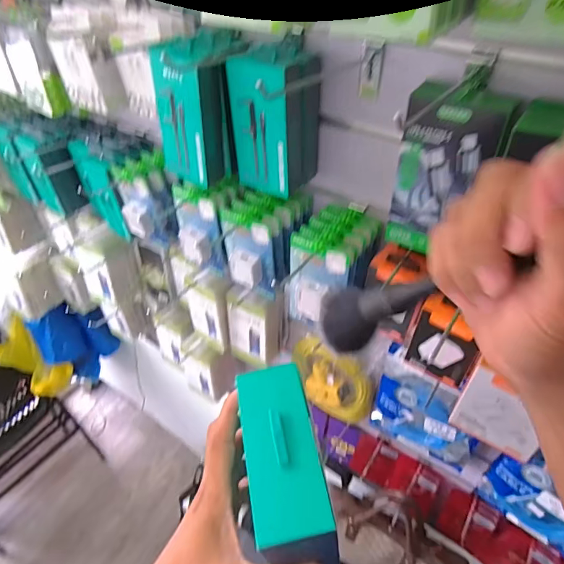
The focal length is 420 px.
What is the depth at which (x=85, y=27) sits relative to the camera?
0.541m

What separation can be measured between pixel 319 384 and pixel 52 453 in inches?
59.15

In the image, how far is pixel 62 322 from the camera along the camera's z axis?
4.466 ft

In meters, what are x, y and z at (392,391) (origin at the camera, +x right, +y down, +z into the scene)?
(0.190, 0.188, 0.726)

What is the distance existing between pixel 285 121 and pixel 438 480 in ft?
2.403

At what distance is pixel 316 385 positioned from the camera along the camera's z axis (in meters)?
0.842

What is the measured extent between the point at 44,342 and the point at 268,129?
1.218 metres

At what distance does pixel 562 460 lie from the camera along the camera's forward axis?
23.9 centimetres

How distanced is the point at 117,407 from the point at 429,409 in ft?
6.019

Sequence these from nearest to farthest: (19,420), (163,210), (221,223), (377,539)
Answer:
(221,223), (163,210), (377,539), (19,420)

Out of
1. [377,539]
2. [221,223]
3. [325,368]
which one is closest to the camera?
[221,223]

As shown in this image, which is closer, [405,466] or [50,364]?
[405,466]

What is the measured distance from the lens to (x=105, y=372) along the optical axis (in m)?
2.176

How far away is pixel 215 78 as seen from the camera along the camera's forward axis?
0.490 meters

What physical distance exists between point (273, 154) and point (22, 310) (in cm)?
102.9

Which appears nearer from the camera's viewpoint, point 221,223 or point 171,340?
point 221,223

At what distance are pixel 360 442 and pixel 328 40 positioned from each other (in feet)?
2.525

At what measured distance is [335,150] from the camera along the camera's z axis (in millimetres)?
558

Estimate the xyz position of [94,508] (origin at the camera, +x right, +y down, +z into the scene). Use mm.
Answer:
(-771, 932, 1740)

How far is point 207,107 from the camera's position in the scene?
49.6 cm

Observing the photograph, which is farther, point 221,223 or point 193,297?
point 193,297

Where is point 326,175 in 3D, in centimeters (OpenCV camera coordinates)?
(6.2, -14.8, 58.9)

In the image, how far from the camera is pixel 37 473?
5.715 ft
